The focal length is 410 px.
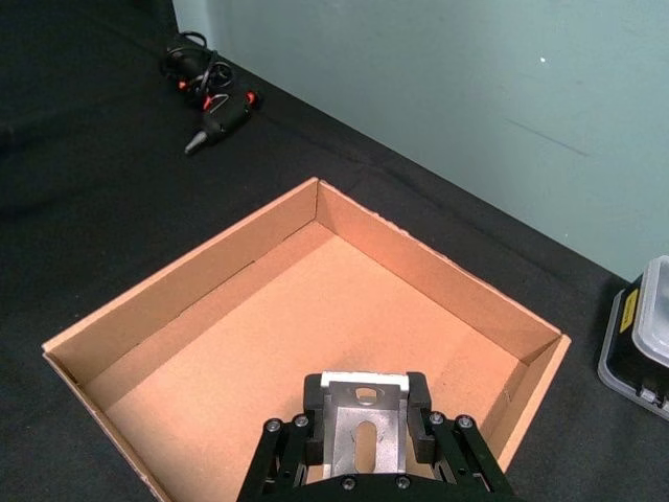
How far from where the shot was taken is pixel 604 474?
227mm

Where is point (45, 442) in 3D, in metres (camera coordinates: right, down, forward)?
(-0.145, 0.096, 0.206)

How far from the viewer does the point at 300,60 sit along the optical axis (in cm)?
81.8

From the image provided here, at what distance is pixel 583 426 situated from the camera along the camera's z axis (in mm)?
245

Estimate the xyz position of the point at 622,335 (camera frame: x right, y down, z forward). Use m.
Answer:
(0.184, 0.053, 0.260)

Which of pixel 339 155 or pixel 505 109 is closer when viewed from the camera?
pixel 339 155

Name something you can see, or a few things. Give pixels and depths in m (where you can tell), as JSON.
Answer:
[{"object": "silver angle iron", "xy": [361, 431]}, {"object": "box floor", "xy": [315, 315], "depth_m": 0.273}]

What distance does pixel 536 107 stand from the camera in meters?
0.561

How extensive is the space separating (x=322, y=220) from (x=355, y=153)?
11.0 cm

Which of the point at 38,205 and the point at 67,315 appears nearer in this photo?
the point at 67,315

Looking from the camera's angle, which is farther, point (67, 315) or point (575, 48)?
point (575, 48)

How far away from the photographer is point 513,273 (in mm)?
322

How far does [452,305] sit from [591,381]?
0.100 m

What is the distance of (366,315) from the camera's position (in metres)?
0.278

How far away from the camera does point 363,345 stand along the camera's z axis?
0.859 feet

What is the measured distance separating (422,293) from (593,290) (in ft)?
0.463

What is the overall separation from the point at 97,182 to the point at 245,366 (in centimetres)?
21.3

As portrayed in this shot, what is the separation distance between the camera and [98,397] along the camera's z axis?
22.1cm
